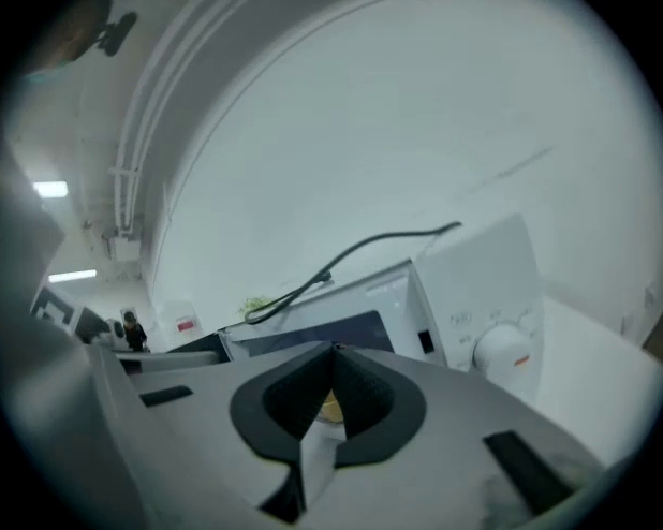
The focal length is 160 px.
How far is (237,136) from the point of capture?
2.198 feet

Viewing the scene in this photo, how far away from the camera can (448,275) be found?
0.090 meters

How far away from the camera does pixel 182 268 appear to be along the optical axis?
1.182 metres

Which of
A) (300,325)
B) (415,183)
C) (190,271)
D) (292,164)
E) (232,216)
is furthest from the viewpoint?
(190,271)

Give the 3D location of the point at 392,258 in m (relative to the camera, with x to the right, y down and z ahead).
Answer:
(0.164, -0.019, 0.423)

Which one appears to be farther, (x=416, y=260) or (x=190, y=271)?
(x=190, y=271)

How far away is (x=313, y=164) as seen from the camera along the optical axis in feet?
1.646

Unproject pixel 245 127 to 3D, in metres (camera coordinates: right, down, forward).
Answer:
(-0.458, -0.730, 0.639)

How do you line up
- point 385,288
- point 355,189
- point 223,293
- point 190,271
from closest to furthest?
point 385,288 < point 355,189 < point 223,293 < point 190,271

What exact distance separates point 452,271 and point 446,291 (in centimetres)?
1.3

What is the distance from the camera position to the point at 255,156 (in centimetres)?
61.8

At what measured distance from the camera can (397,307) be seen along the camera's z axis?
0.449 feet

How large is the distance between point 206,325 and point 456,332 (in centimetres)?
150.3

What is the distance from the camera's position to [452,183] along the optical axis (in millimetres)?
336

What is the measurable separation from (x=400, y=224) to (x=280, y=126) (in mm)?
642

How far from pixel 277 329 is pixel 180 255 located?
5.427 ft

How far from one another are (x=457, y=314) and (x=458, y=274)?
0.027m

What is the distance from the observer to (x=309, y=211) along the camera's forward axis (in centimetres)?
52.7

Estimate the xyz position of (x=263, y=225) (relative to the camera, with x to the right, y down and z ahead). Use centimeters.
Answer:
(-28.2, -16.2, 63.1)

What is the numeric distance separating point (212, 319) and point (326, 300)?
1.207 meters

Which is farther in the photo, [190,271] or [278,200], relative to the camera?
[190,271]

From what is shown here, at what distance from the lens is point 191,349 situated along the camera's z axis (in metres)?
0.210

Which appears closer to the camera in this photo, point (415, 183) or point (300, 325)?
point (300, 325)
